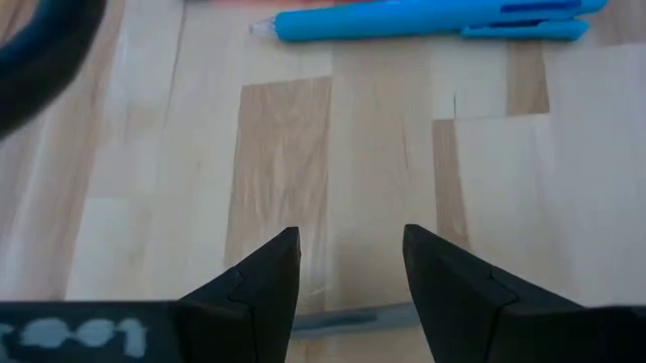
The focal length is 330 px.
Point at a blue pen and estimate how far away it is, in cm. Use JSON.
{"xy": [512, 19], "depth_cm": 12.7}
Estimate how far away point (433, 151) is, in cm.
13.3
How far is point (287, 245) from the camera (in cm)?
8.8
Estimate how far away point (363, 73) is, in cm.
14.8
